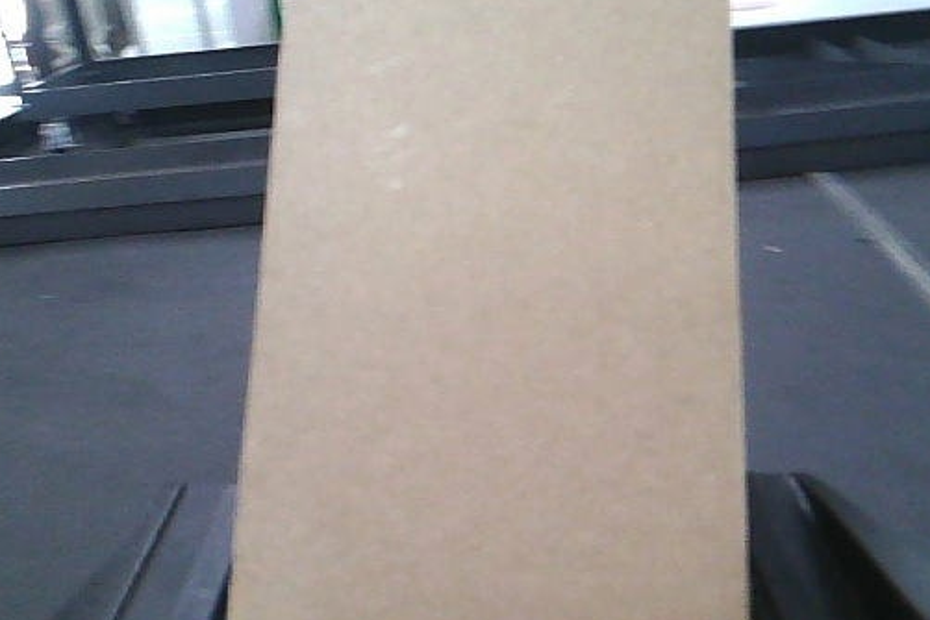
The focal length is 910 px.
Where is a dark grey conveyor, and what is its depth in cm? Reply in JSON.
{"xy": [67, 376], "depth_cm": 82.9}
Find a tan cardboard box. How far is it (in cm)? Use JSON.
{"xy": [493, 247], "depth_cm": 9.1}
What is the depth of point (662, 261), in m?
0.090
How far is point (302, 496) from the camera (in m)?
0.088
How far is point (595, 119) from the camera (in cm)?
9.3
